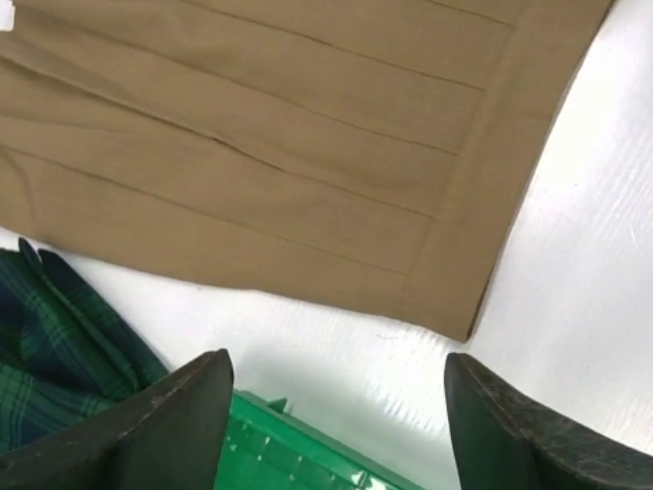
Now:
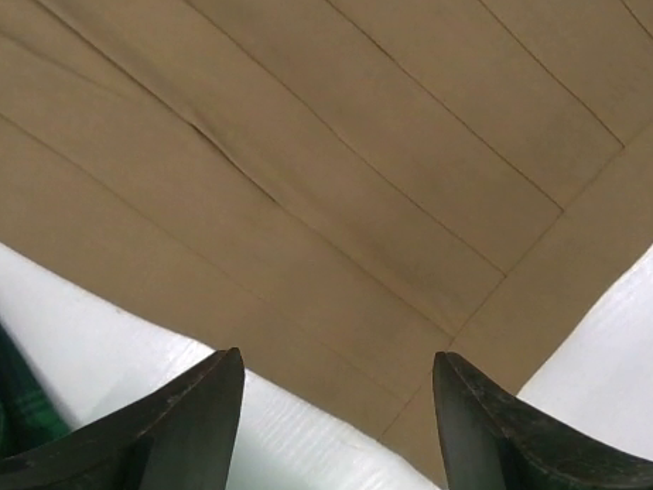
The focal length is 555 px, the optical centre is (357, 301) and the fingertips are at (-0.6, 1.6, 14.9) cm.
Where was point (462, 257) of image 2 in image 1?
[419, 154]
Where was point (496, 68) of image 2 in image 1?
[400, 18]
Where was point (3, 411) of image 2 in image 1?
[135, 378]
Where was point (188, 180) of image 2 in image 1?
[220, 176]
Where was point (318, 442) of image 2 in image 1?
[361, 342]
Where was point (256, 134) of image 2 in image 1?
[254, 128]
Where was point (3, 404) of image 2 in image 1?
[135, 373]
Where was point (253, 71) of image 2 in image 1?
[242, 90]
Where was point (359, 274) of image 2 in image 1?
[348, 195]
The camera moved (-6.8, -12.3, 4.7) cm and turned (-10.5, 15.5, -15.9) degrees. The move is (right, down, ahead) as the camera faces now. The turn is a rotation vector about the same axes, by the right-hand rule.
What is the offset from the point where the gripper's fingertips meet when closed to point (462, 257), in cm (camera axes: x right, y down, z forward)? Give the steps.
Same point in image 1: (419, 154)
Lens distortion: small
Without the rotation = (419, 154) rotated by (10.5, -15.5, 15.9) degrees = (324, 43)
Parallax in y = 43 − 257 = -214 px
Pixels from centre = 43 − 301 = -258 px
Depth = (focal length × move down − pixels from centre × move ahead) / parallax = (555 × (-12.3) − (-258) × 4.7) / (-214) = (-6826.5 − (-1212.6)) / (-214) = -5613.9 / (-214) = 26.2 cm
Right of the camera = (x − centre x) × depth / focal length = (462 − 357) × 26.2 / 555 = 5.0 cm
Down from the camera = (y − centre y) × depth / focal length = (257 − 301) × 26.2 / 555 = -2.1 cm
Offset = (right, down, depth) − fingertips = (5.0, -2.1, 26.2) − (-0.6, 1.6, 14.9) = (5.6, -3.7, 11.3) cm
If I closed now, would that point be between the fingertips? no
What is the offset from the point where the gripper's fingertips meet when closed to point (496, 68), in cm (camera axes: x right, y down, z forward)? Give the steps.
Same point in image 1: (400, 18)
Lens distortion: small
Without the rotation = (400, 18) rotated by (10.5, -15.5, 15.9) degrees = (347, -118)
Parallax in y = -118 − 68 = -186 px
Pixels from centre = -118 − 301 = -419 px
Depth = (focal length × move down − pixels from centre × move ahead) / parallax = (555 × (-12.3) − (-419) × 4.7) / (-186) = (-6826.5 − (-1969.3)) / (-186) = -4857.2 / (-186) = 26.1 cm
Right of the camera ≈ 6.6 cm
Down from the camera ≈ -11.1 cm
Offset = (right, down, depth) − fingertips = (6.6, -11.1, 26.1) − (-0.6, 1.6, 14.9) = (7.2, -12.7, 11.2) cm
If I closed now, would that point be between the fingertips? no
